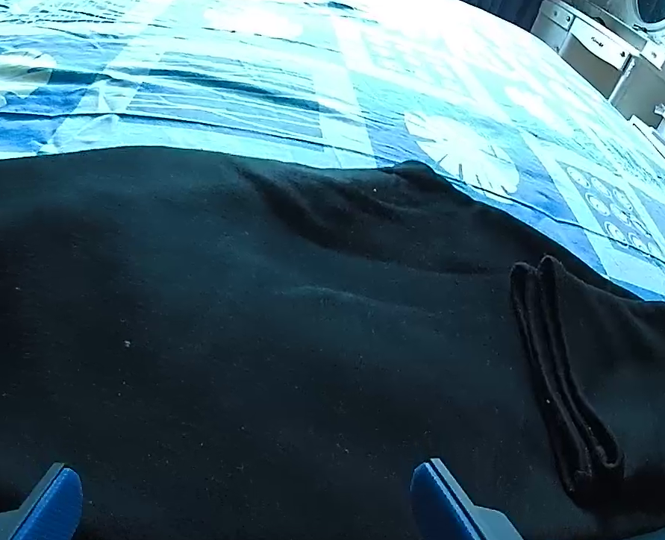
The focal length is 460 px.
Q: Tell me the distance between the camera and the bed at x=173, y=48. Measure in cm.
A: The depth is 41.0 centimetres.
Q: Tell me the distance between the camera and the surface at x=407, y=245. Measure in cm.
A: The depth is 25.7 centimetres.
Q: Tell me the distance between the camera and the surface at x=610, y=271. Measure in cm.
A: The depth is 37.5 centimetres.
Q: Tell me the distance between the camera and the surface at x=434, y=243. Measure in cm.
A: The depth is 26.6 centimetres.
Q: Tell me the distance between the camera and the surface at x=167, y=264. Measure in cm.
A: The depth is 17.6 centimetres.
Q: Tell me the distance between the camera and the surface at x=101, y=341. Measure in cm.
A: The depth is 14.4 centimetres.
